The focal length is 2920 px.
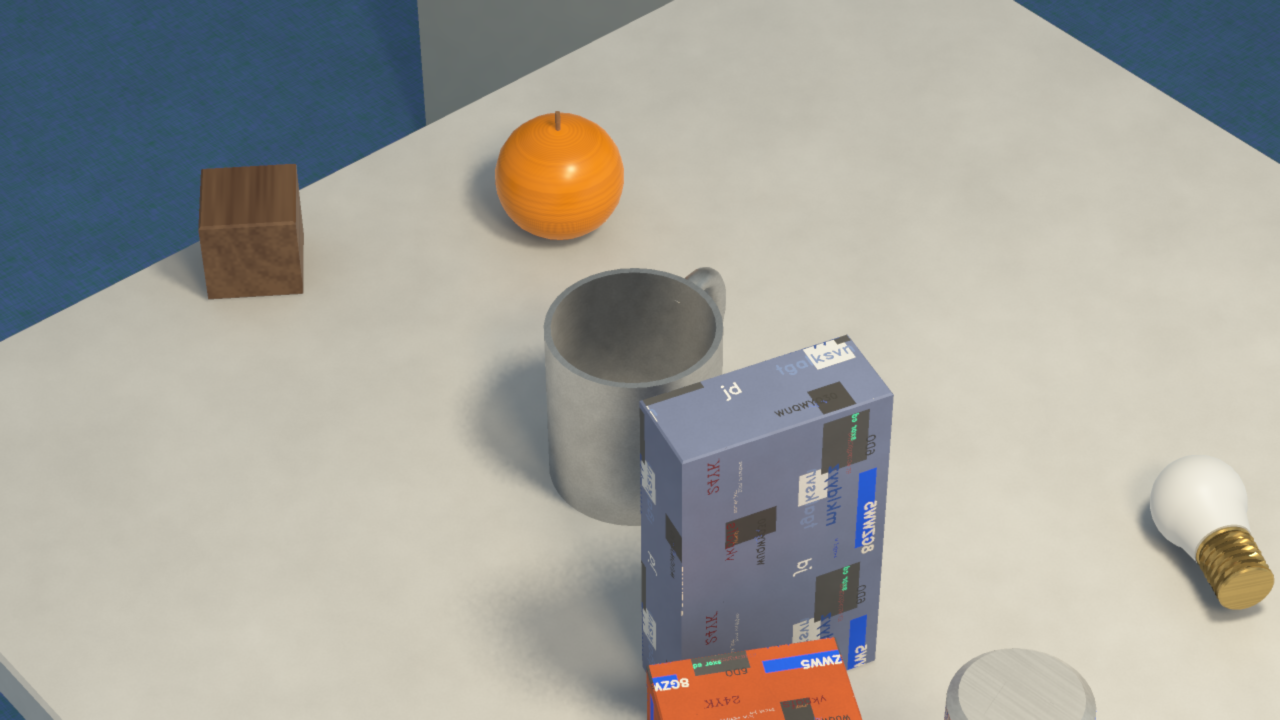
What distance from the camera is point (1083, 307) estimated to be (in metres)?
1.387

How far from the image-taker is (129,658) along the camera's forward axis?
1227mm

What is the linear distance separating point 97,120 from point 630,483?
180.6 cm

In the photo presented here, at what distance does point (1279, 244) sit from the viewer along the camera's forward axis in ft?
4.657

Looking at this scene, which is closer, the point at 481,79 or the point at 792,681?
the point at 792,681

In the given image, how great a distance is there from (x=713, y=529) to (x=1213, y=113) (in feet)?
6.362

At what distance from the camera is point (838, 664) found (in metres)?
1.129

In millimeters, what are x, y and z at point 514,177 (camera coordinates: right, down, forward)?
(-60, -87, 1394)

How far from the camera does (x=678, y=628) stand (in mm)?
1157

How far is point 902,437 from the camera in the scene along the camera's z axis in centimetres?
132.2

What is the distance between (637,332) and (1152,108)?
1.145 feet

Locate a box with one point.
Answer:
[766,507]

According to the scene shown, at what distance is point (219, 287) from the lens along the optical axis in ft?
4.558

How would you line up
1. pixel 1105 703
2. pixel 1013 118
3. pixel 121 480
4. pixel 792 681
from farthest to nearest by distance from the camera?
pixel 1013 118 → pixel 121 480 → pixel 1105 703 → pixel 792 681

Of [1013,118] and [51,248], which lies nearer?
[1013,118]

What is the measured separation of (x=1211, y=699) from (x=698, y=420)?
0.863ft

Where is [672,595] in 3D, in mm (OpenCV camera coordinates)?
(13, 93, 1152)

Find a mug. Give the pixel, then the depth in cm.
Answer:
(623, 347), 131.0 cm

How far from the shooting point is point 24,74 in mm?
3018
